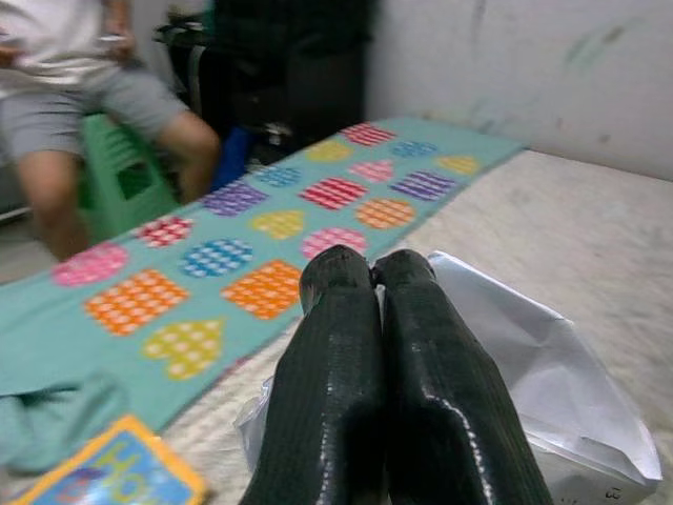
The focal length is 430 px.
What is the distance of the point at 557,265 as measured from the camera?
2.529ft

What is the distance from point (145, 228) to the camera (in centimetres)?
93.4

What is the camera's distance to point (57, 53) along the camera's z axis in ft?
3.716

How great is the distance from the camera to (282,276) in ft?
2.567

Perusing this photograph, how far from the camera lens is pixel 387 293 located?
82 mm

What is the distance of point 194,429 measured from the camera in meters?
0.533

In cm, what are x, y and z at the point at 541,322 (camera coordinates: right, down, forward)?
(5.8, 2.0, 12.0)

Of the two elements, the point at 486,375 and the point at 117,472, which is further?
the point at 117,472

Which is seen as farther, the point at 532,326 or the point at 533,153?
the point at 533,153

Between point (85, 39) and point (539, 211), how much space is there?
1248 millimetres

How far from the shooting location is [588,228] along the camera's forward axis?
0.862m

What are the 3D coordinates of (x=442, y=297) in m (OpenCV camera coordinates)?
(0.019, 0.008, 0.076)

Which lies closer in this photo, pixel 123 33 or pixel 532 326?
pixel 532 326

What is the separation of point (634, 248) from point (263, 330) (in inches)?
27.66

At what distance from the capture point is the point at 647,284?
0.719m

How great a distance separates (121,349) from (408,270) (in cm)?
66.5

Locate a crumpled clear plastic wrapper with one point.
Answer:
(515, 388)

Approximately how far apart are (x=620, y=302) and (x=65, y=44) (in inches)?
55.42
